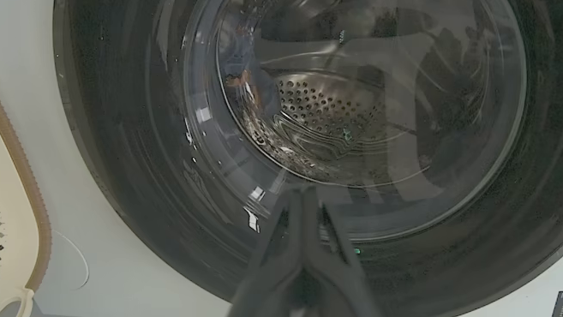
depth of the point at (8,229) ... 38.6 centimeters
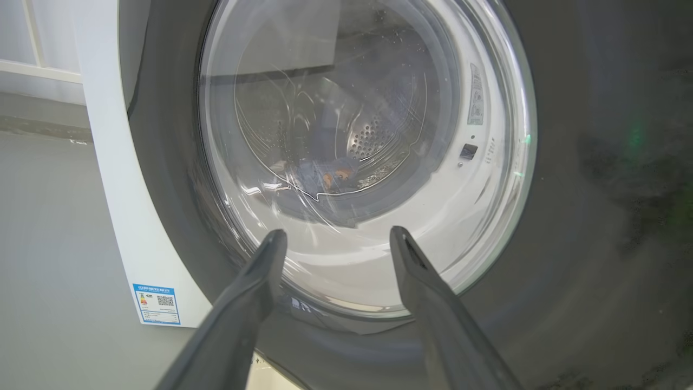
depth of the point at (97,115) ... 26.6 centimeters
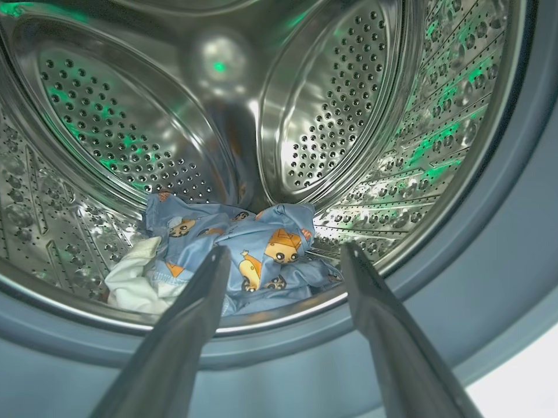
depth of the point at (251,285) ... 21.6 centimeters
